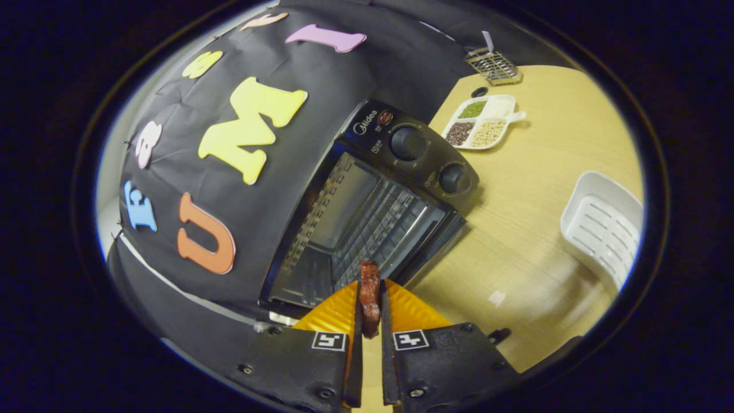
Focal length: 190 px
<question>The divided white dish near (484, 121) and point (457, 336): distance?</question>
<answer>35.3 centimeters</answer>
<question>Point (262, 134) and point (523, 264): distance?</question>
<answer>67.3 centimeters</answer>
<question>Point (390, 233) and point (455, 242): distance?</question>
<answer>10.3 centimeters</answer>
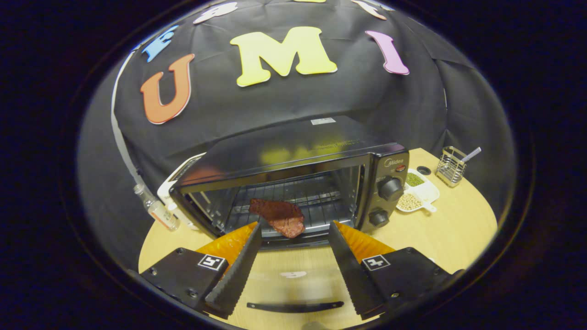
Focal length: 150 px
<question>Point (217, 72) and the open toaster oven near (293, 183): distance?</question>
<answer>52.1 centimeters</answer>
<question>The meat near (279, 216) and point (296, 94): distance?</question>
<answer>42.9 centimeters</answer>
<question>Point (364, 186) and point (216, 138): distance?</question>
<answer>49.4 centimeters</answer>
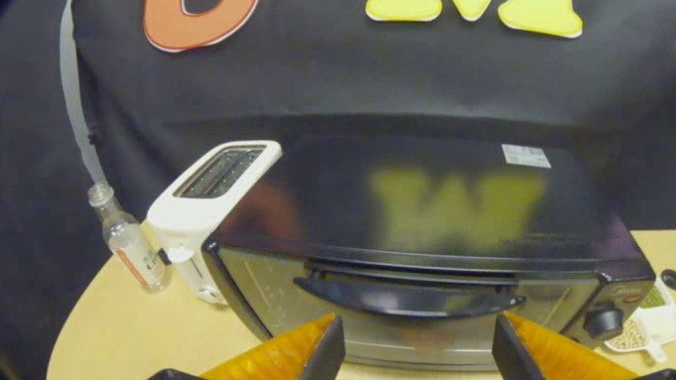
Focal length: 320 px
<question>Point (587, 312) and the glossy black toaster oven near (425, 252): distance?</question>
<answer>13.2 centimeters</answer>
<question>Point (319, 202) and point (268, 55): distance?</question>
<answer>37.9 centimeters</answer>
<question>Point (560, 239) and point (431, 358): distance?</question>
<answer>17.0 centimeters</answer>
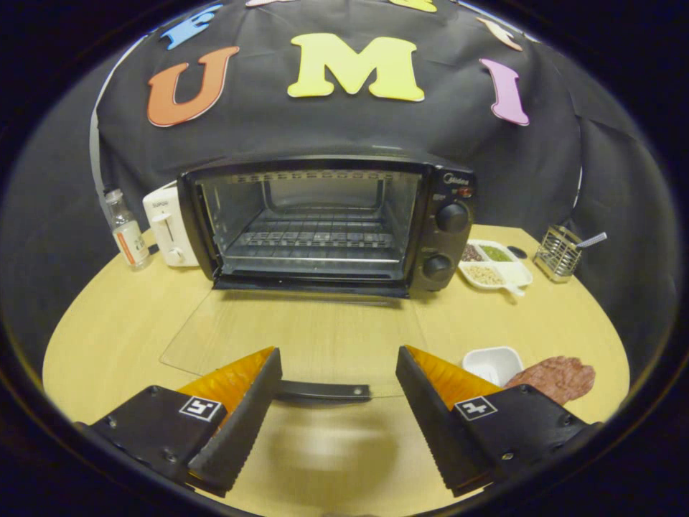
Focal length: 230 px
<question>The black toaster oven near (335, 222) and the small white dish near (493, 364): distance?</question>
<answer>34.9 centimeters</answer>
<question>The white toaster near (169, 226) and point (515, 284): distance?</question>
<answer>58.8 centimeters</answer>
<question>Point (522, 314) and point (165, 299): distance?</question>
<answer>56.4 centimeters</answer>
